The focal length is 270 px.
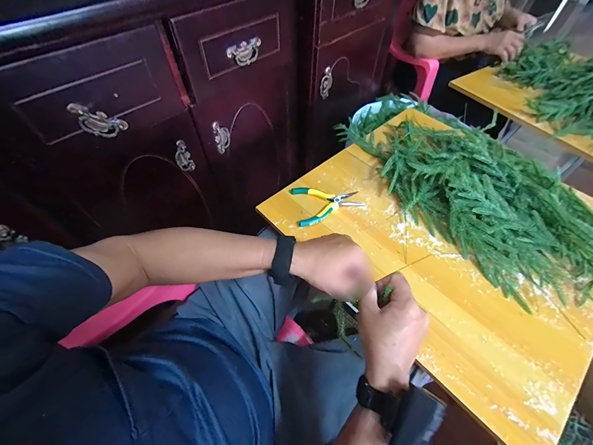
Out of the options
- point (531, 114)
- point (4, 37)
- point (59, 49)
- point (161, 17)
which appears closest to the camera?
point (4, 37)

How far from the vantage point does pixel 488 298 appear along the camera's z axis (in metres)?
0.48

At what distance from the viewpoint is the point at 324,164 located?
67.2 cm

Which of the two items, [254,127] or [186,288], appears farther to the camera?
[254,127]

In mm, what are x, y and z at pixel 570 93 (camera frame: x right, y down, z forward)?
(802, -378, 792)

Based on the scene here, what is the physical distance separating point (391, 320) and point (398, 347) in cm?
3.0

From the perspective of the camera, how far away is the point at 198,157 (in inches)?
27.38

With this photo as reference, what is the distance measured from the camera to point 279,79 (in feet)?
2.30

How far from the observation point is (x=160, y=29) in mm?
457

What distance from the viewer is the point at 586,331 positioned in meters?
0.45

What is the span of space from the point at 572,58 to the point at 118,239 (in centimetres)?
147.7

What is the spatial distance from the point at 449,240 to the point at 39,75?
2.480ft

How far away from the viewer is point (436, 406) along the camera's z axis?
0.25 m

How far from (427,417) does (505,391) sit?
246mm

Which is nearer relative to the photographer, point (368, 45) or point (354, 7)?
point (354, 7)

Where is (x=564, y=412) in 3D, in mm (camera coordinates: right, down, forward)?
(380, 269, 383)

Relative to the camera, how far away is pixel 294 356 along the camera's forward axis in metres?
0.51

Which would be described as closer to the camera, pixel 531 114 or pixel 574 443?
pixel 574 443

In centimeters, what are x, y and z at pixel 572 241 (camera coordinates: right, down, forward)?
(49.5, 3.5, 48.5)

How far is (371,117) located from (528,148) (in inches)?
40.50

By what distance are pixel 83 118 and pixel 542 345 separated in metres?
0.84

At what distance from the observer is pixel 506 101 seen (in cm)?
85.1

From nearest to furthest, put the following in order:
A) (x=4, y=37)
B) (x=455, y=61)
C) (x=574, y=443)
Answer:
(x=4, y=37) < (x=574, y=443) < (x=455, y=61)
